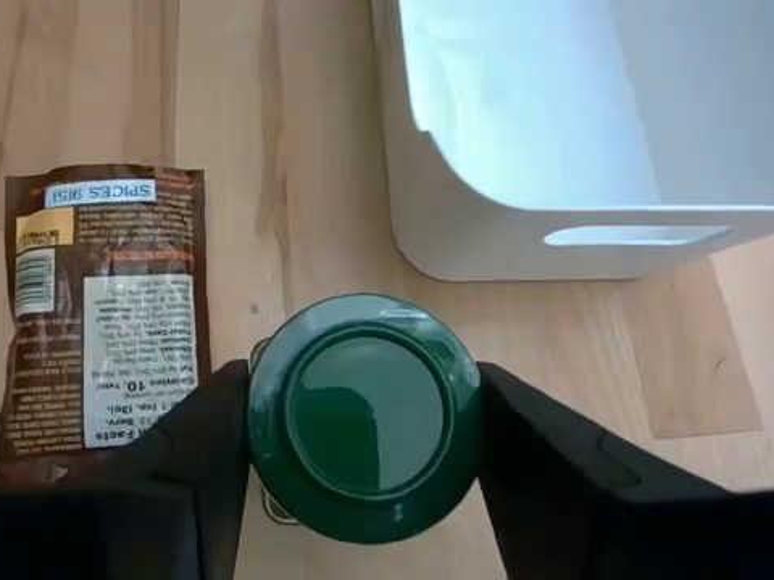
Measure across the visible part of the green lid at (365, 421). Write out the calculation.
Real span ≈ 4.2 cm
Edge pixels: (365, 295), (365, 542)
Span in pixels = 542 - 295 = 247 px
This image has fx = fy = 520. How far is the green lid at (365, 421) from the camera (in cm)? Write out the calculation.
Depth = focal length × real span / span in pixels = 520 × 4.2 / 247 = 8.8 cm
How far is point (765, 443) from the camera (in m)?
0.21
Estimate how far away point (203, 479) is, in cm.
6.3
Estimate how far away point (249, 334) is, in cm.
20.3
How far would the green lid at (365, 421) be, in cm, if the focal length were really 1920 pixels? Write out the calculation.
Depth = focal length × real span / span in pixels = 1920 × 4.2 / 247 = 32.6 cm
